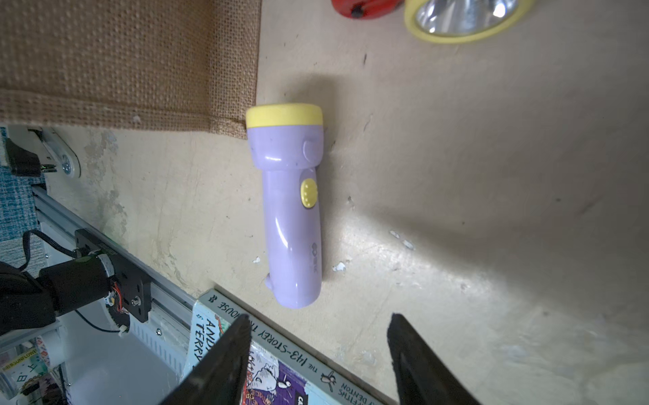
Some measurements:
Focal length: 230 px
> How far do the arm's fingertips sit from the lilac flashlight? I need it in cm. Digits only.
6.3
